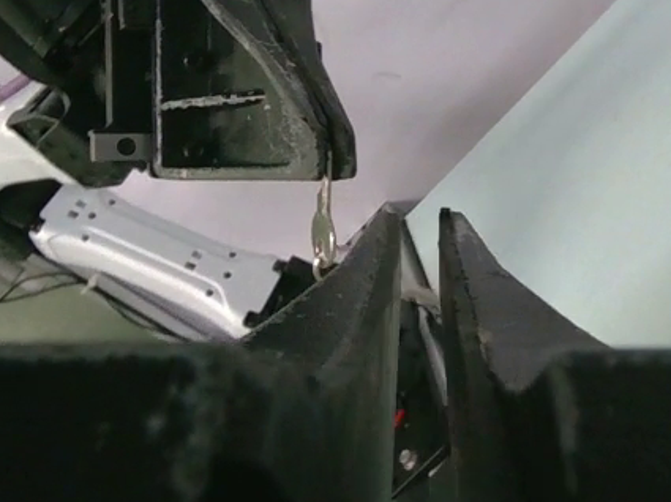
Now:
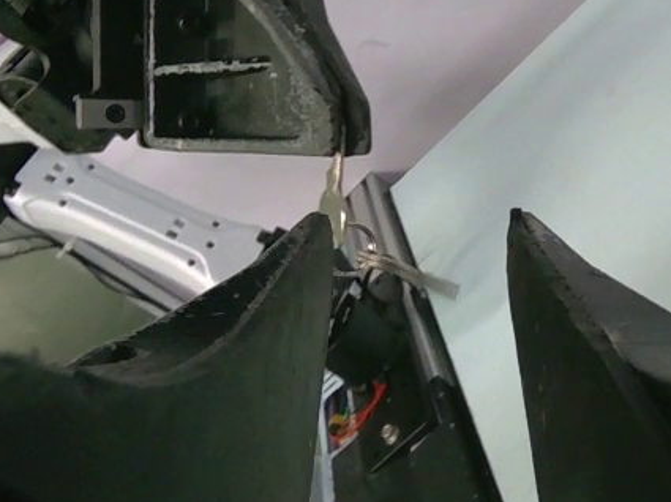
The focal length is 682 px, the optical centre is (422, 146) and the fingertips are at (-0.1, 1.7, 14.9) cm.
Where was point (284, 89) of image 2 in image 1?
[277, 119]
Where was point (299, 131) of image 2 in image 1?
[290, 158]
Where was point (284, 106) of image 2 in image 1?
[277, 135]
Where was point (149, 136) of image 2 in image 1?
[157, 167]
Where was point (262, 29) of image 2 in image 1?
[257, 64]
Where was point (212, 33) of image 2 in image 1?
[214, 69]
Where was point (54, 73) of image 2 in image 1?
[73, 110]
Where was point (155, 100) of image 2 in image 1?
[162, 133]
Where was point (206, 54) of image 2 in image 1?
[209, 89]
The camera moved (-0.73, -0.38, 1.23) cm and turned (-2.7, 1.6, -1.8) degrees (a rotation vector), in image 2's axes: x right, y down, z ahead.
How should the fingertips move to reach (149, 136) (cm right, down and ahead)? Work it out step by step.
In image 1: (157, 167)
Lens distortion: too large to triangulate
Depth: about 20.3 cm
Right of the camera = (x - centre x) * depth / focal length = (149 - 422) * 20.3 / 682 = -8.1 cm
Down from the camera = (y - centre y) * depth / focal length = (136 - 146) * 20.3 / 682 = -0.3 cm
From the fingertips = (right, down, depth) - fingertips = (-8.1, -0.3, 20.3) - (-0.1, 1.7, 14.9) = (-8.0, -2.0, 5.4) cm
Between the fingers? no
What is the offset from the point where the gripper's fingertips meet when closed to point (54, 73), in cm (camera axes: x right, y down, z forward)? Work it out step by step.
In image 1: (73, 110)
Lens distortion: small
With the camera's turn undone = (73, 110) rotated by (2.7, -1.6, 1.8) degrees = (49, 65)
Parallax in y = 65 - 73 = -8 px, too small to triangulate
Depth: about 30.0 cm
Right of the camera: about -16.4 cm
Down from the camera: about -3.2 cm
From the fingertips = (right, down, depth) - fingertips = (-16.4, -3.2, 30.0) - (-0.1, 1.7, 14.9) = (-16.3, -4.9, 15.1) cm
Between the fingers? no
